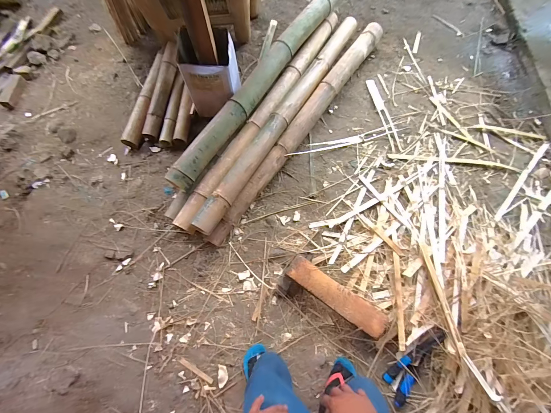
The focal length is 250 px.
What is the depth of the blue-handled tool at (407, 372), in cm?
102.4
